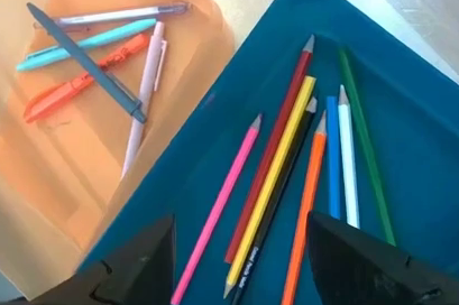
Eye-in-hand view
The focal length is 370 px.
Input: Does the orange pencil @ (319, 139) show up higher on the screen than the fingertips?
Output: yes
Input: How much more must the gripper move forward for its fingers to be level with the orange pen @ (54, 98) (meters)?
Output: 0.220
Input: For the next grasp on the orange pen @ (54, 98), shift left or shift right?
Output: left
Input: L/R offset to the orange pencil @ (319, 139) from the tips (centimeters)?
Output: right: 6.4
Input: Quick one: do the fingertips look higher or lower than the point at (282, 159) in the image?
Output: lower
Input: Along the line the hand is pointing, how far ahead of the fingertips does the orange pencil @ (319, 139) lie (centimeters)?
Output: 13.3
